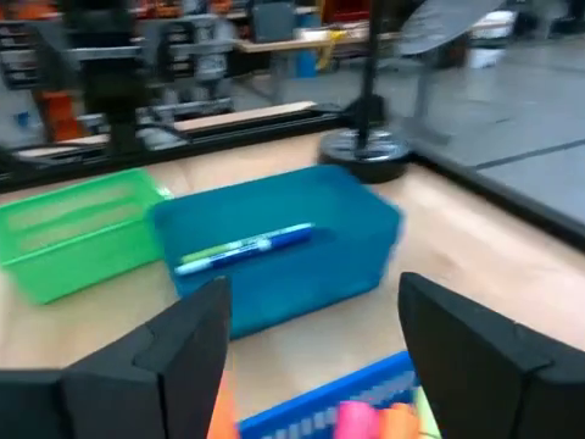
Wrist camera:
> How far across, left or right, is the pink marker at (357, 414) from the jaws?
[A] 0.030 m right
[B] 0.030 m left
A
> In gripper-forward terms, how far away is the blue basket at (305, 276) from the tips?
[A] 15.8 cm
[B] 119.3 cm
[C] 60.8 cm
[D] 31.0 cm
A
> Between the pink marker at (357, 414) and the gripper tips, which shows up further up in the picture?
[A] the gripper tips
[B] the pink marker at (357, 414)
A
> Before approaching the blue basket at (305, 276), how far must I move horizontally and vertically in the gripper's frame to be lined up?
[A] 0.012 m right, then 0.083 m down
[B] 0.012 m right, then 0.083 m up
A
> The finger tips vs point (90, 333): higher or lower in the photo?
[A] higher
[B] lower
A
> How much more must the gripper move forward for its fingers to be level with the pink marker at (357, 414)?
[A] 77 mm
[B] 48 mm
B
